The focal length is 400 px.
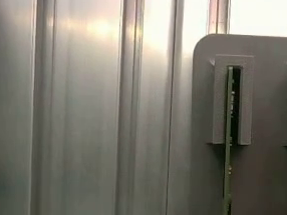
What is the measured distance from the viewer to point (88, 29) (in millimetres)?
195

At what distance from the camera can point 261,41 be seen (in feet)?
0.584

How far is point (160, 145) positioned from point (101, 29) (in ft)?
0.198

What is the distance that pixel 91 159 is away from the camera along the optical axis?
189 mm

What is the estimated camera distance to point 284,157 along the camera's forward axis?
17.0 cm

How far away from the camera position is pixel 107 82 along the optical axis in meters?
0.192

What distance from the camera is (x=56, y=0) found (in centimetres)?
19.9

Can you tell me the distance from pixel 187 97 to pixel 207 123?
0.056 ft

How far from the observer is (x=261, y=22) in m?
0.184

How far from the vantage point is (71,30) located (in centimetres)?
19.6

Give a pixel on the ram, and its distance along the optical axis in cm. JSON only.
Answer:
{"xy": [226, 173], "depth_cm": 15.3}

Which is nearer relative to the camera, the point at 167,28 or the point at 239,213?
the point at 239,213

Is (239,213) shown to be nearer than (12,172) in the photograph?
Yes

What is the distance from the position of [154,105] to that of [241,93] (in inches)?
1.88

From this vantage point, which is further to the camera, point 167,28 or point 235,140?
point 167,28

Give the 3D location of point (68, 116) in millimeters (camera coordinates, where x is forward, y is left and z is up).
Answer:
(193, 34, -5)

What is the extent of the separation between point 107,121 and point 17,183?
0.168 feet

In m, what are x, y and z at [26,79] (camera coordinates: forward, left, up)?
(0.196, 0.053, 0.012)
